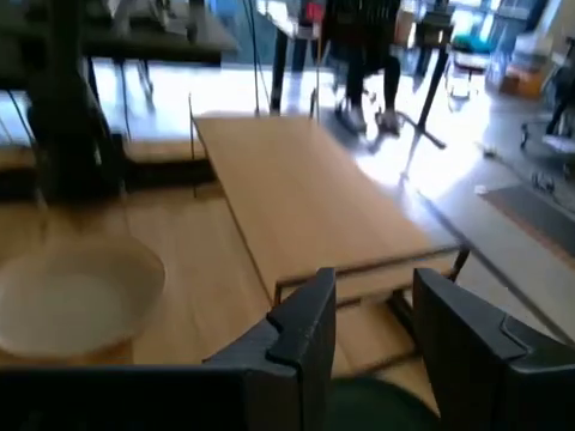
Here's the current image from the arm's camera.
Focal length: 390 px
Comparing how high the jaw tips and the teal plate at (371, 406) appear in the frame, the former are higher.
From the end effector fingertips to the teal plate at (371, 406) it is 347 mm.
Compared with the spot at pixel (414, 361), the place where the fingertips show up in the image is higher.
